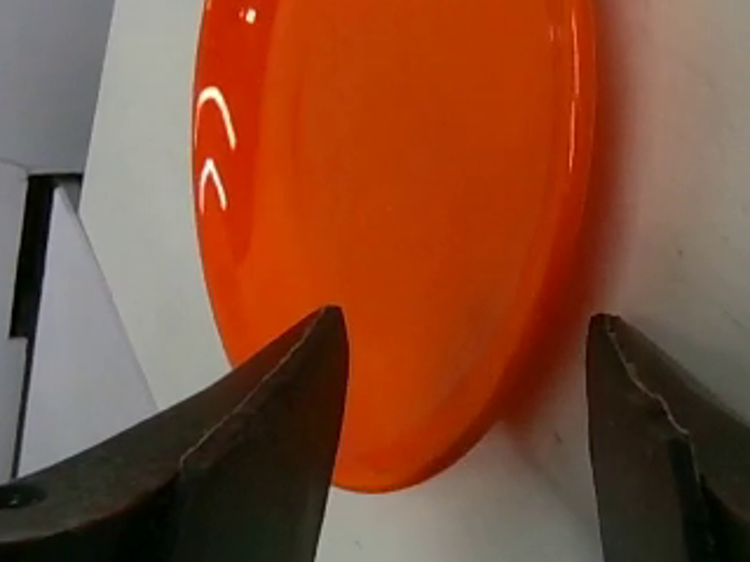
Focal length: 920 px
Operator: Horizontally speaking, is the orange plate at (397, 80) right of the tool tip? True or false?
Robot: false
